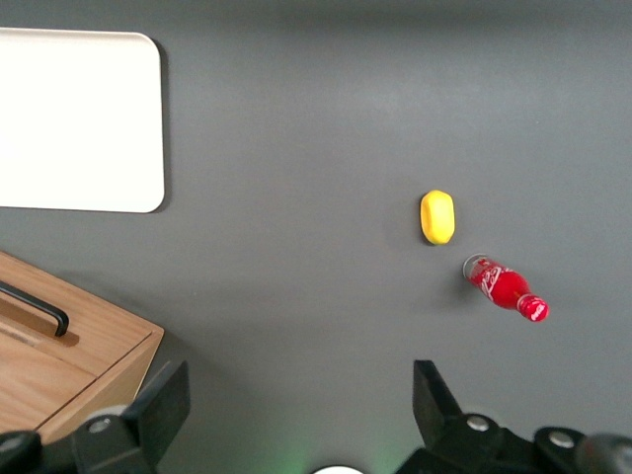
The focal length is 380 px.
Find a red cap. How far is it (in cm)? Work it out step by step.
Location: (531, 306)
Edges: (526, 318), (540, 297)
Apparent span = √((540 - 526)² + (318 - 297)²) = 25 px
True span ≈ 2.8 cm
Distance = focal length × true span / apparent span = 380 × 2.8 / 25 = 42.6 cm
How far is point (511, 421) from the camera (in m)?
0.666
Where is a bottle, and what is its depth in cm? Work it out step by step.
Location: (504, 285)
Edges: (496, 303), (516, 272)
Apparent span = √((516 - 496)² + (303 - 272)²) = 37 px
True span ≈ 4.7 cm
Distance = focal length × true span / apparent span = 380 × 4.7 / 37 = 48.3 cm
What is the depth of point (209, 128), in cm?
57.6
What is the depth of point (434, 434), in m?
0.106
